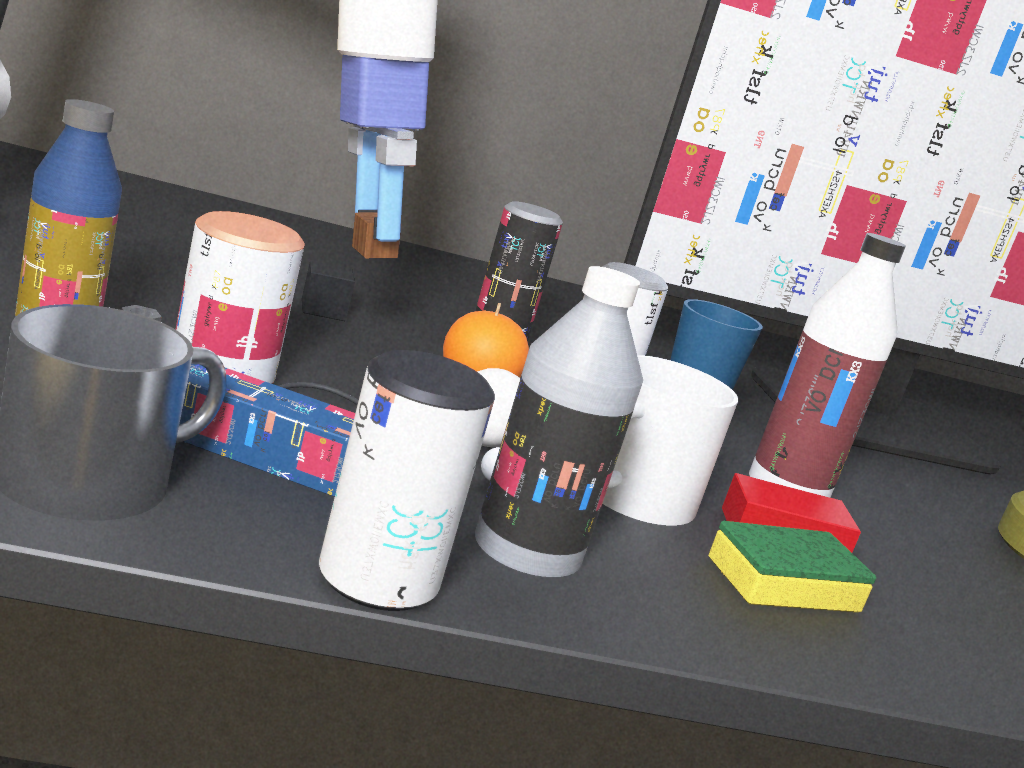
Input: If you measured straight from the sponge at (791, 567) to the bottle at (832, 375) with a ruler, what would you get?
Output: about 8.0 inches
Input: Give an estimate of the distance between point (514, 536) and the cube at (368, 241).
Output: about 12.6 inches
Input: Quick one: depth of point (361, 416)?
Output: about 22.1 inches
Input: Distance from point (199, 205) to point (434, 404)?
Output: about 30.3 inches
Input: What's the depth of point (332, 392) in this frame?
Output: about 32.8 inches
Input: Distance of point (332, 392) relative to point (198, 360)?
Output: about 7.8 inches
